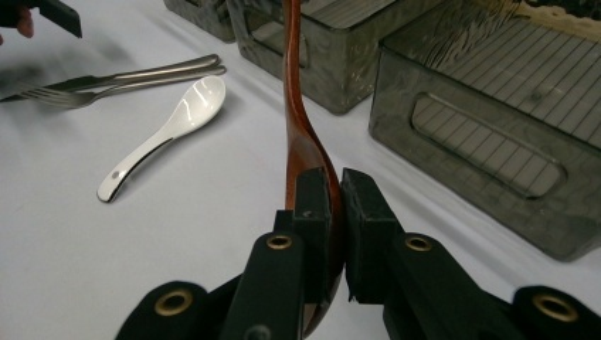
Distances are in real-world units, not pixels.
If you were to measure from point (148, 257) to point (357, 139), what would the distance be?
0.554 feet

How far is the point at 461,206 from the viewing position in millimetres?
198

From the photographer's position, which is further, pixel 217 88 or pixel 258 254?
pixel 217 88

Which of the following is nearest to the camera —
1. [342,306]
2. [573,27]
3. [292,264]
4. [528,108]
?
[292,264]

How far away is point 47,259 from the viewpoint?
201 mm

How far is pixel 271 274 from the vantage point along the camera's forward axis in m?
0.060

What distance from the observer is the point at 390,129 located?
21.6 centimetres

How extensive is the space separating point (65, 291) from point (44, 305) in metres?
0.012

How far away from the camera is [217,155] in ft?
0.797

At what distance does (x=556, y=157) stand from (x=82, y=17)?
543 mm

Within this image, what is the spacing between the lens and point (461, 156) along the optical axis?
184mm

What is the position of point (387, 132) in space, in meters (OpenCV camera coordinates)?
(0.063, -0.028, 0.221)

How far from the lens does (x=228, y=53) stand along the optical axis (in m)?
0.332

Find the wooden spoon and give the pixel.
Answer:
(301, 121)

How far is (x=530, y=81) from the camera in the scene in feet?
0.866

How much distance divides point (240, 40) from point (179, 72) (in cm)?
7.0

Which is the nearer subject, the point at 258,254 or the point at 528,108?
the point at 258,254

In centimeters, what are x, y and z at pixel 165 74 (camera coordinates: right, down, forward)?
(-13.7, -9.9, 31.2)
